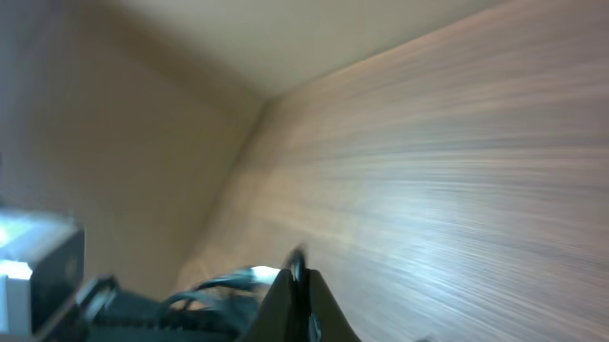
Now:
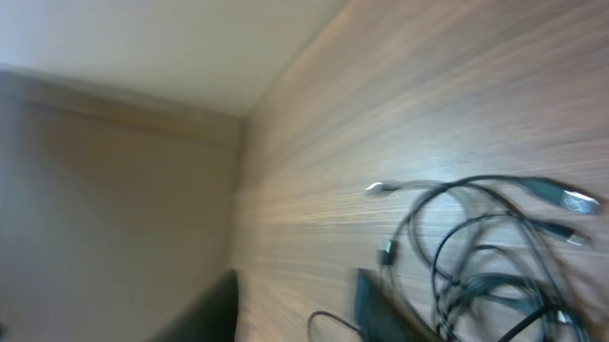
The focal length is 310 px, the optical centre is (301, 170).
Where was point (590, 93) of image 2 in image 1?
out of view
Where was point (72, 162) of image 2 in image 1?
[81, 80]
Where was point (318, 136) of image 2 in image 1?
[355, 152]
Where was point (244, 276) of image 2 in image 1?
[218, 260]
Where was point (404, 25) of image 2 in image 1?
[504, 77]
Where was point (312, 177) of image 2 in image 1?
[335, 191]
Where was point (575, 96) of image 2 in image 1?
out of view
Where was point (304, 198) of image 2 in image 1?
[318, 209]
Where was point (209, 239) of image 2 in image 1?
[192, 207]
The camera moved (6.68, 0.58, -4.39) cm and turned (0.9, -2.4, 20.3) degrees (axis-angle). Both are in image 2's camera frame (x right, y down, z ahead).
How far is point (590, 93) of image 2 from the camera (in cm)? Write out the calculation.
Same point in image 1: out of view, so can't triangulate
Depth: about 20.4 cm
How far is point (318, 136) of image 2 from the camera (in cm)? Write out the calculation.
Same point in image 1: (355, 152)
Lens distortion: small
Without the rotation = (355, 152) rotated by (-0.9, 2.4, -20.3) degrees = (359, 137)
Disparity in x = 359 - 318 = 41 px
Pixels from centre = 359 - 301 = 58 px
Depth = (focal length * move right - pixels from centre * move ahead) / disparity = (310 * 6.68 - 58 * (-4.39)) / 41 = (2070.8 - (-254.62)) / 41 = 2325.42 / 41 = 56.7 cm
